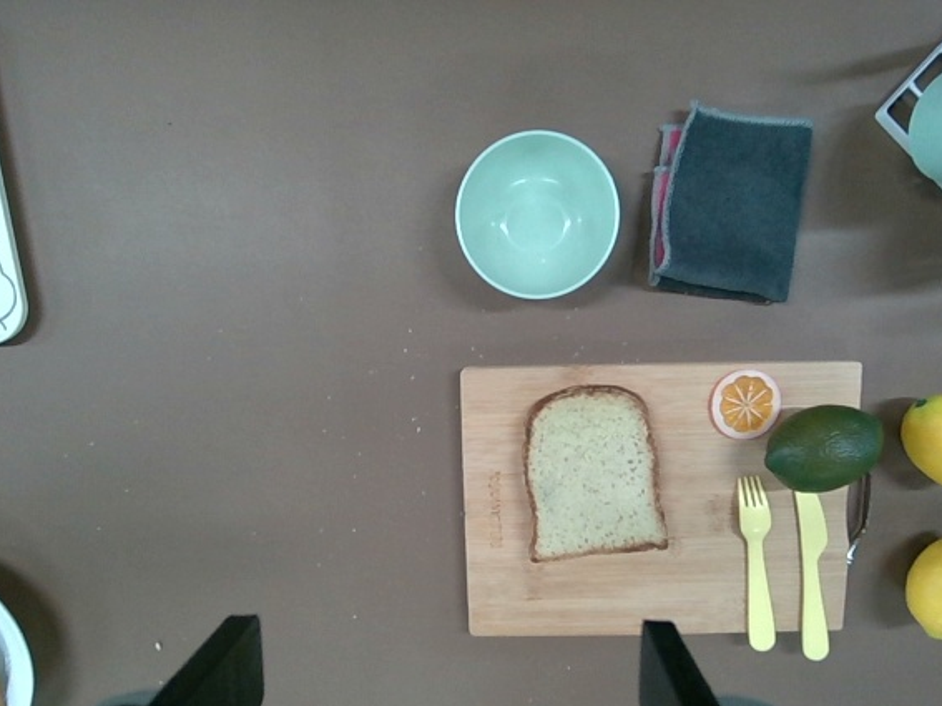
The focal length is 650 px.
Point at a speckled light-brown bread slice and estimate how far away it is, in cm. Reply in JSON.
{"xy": [593, 472], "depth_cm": 53.9}
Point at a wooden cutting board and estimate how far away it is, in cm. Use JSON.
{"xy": [502, 565], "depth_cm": 55.8}
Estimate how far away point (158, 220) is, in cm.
53.0
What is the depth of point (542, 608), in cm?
56.3
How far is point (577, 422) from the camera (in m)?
0.532
